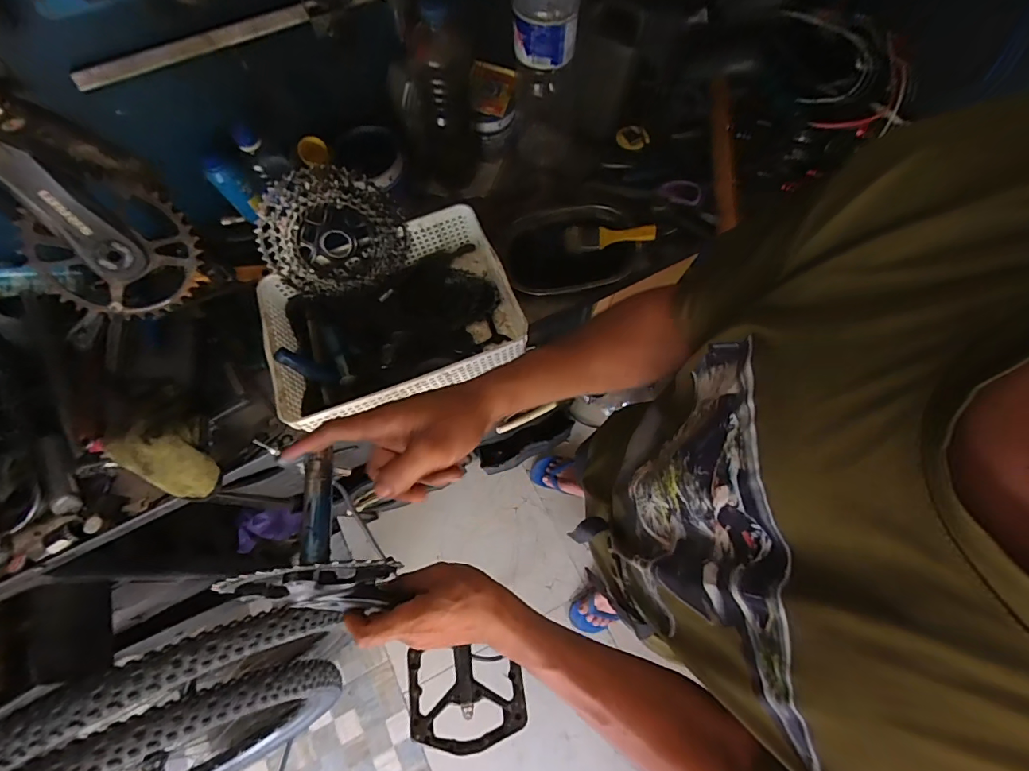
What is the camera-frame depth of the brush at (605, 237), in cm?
71.0
